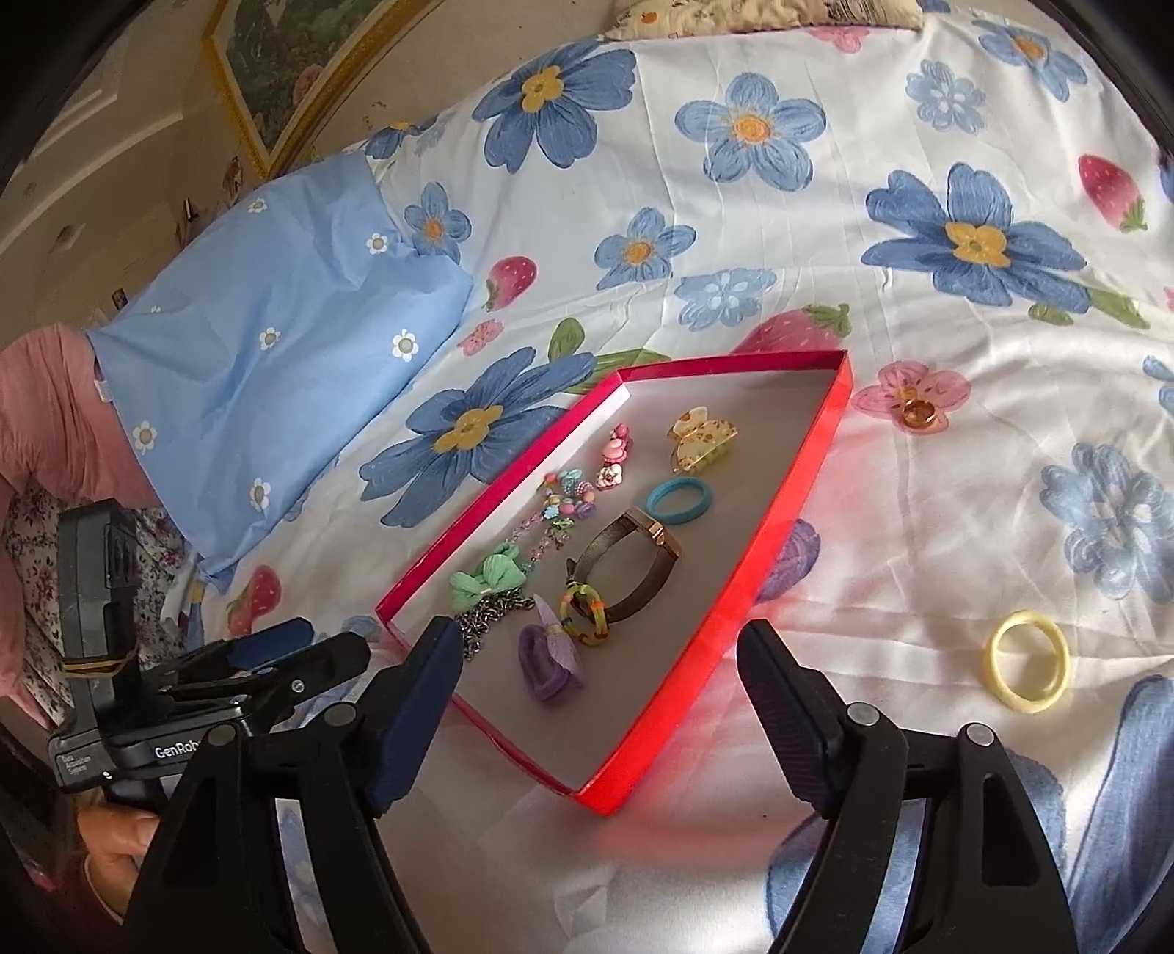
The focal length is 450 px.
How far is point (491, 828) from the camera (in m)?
0.13
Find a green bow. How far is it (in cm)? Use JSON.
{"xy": [490, 580], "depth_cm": 25.3}
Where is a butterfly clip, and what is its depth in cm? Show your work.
Pixel: (701, 441)
Opposite edges: (674, 472), (712, 420)
Span in pixels = sqrt((712 - 674)^2 + (472 - 420)^2) = 64 px
Real span ≈ 4.0 cm
Depth = focal length * real span / span in pixels = 450 * 4.0 / 64 = 28.1 cm
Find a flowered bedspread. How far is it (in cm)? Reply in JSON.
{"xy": [844, 221], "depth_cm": 39.4}
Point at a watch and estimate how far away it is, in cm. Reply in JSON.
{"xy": [632, 566], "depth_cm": 23.4}
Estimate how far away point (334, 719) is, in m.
0.07
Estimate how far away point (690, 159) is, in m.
0.43
